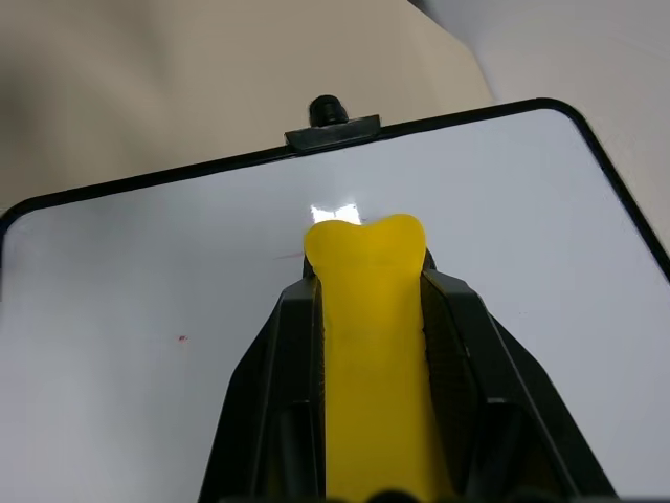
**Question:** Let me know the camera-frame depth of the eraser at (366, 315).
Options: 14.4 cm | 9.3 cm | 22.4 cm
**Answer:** 9.3 cm

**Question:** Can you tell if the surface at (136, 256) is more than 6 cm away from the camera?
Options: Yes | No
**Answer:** Yes

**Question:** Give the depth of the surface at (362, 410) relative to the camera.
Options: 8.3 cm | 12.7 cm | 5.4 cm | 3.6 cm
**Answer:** 8.3 cm

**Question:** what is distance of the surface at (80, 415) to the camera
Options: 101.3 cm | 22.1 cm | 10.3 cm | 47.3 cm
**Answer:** 10.3 cm

